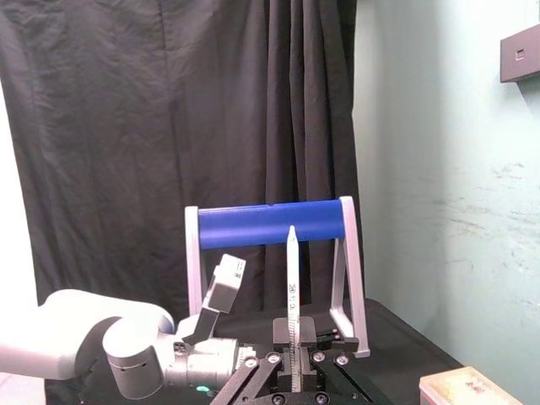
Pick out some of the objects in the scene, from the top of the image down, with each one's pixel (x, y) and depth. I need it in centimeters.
1. gray wall box: [520, 56], 63.2 cm
2. black curtain: [125, 116], 125.5 cm

